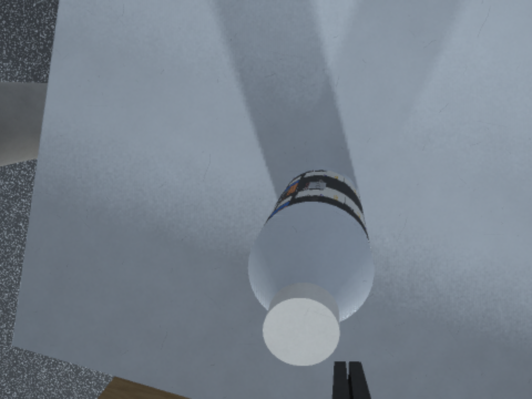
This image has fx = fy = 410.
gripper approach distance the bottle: 5.9cm
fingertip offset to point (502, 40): 12.7cm to the right; 11.1cm up; 21.5cm forward
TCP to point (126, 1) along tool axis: 23.0cm
